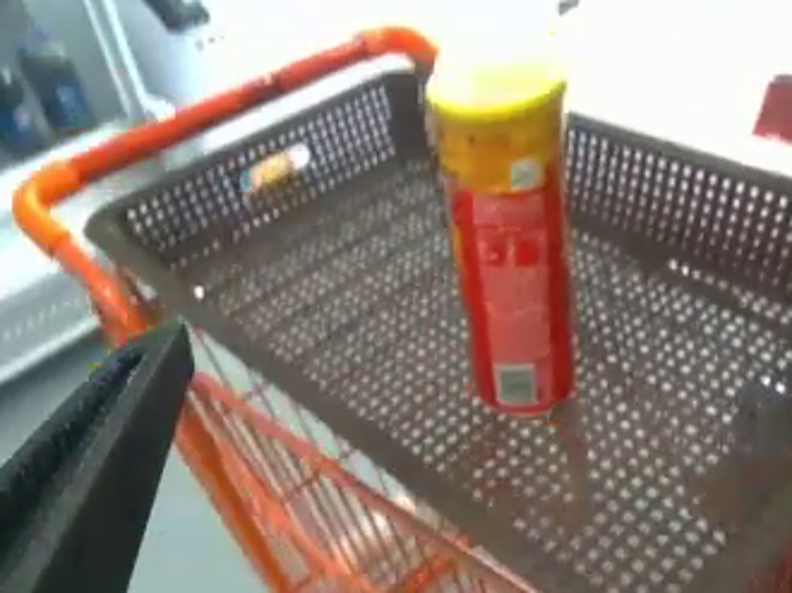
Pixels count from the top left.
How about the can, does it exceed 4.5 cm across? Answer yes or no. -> Yes
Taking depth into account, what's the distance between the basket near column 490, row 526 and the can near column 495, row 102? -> ~20.7 cm
